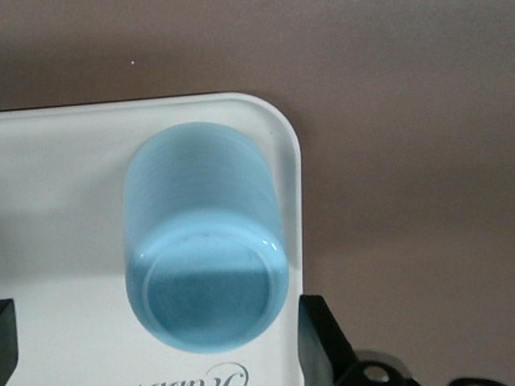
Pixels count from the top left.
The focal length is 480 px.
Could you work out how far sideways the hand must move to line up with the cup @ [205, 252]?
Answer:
right by 1.6cm
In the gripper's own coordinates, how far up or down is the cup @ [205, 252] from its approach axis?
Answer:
up by 2.2cm
